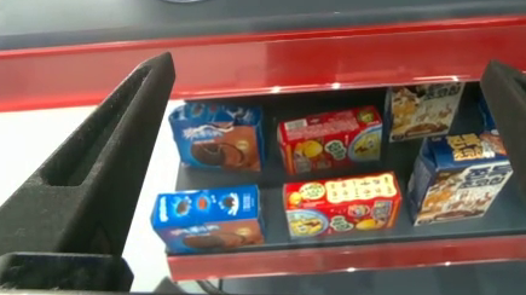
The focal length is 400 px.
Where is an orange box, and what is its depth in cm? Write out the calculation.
Location: (340, 204)
Edge pixels: (286, 211), (401, 198)
Apparent size = √((401 - 286)² + (211 - 198)²) = 116 px
Physical size ≈ 14.6 cm
Depth = focal length × physical size / apparent size = 400 × 14.6 / 116 = 50.3 cm
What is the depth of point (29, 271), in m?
0.06
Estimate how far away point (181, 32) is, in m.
0.24
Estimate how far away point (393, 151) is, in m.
0.61
